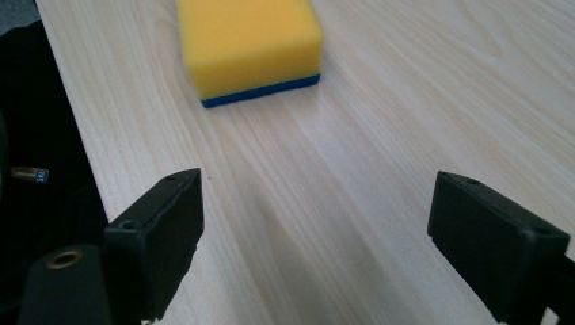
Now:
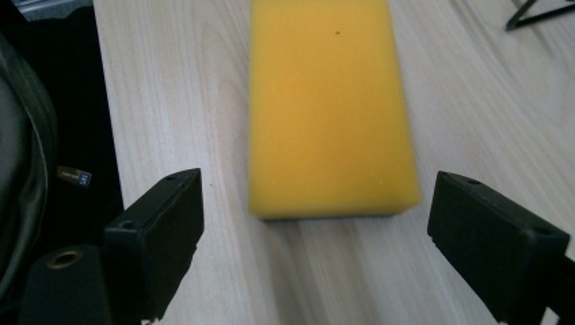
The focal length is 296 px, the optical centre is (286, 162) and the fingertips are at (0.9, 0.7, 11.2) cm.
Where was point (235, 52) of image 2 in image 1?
[163, 1]
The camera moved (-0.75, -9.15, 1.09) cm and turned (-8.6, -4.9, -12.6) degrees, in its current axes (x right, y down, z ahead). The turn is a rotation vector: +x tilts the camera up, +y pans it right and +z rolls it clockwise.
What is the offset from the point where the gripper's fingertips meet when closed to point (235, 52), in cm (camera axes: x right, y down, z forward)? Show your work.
In image 1: (163, 1)
Lens distortion: small
Corrected for the turn = (163, 1) rotated by (8.6, 4.9, 12.6) degrees = (226, -79)
Disparity in y = -79 - 52 = -131 px
Pixels from centre = -79 - 162 = -241 px
Depth = (focal length · move down - pixels from centre · move ahead) / disparity = (296 · (-9.15) - (-241) · 1.09) / (-131) = (-2708.4 - (-262.69)) / (-131) = -2445.71 / (-131) = 18.7 cm
Right of the camera = (x - centre x) · depth / focal length = (235 - 286) · 18.7 / 296 = -3.2 cm
Down from the camera = (y - centre y) · depth / focal length = (52 - 162) · 18.7 / 296 = -6.9 cm
From the fingertips = (right, down, depth) - fingertips = (-3.2, -6.9, 18.7) - (0.9, 0.7, 11.2) = (-4.1, -7.6, 7.5) cm
Between the fingers? no
